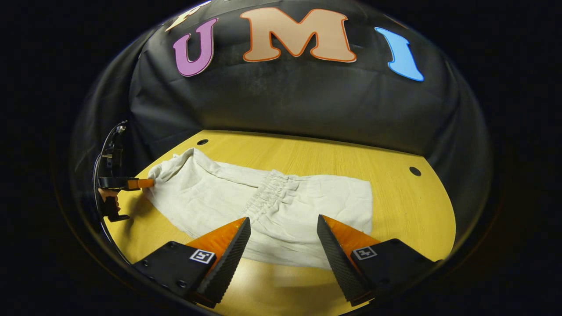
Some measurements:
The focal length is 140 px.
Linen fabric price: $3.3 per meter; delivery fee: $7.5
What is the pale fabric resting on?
A yellow wooden table

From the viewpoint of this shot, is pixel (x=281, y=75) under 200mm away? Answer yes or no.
No

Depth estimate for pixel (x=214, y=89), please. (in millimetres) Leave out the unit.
470

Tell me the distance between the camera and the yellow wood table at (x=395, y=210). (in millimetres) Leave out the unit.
228

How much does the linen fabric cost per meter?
The linen fabric costs $3.3 per meter.

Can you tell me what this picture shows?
A fisheye view from a gripper shows a pale piece of fabric spread on a yellow wooden surface, with colorful letters on a dark backdrop behind it.

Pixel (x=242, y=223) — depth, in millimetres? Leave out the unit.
127

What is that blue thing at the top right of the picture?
It is a blue letter I.

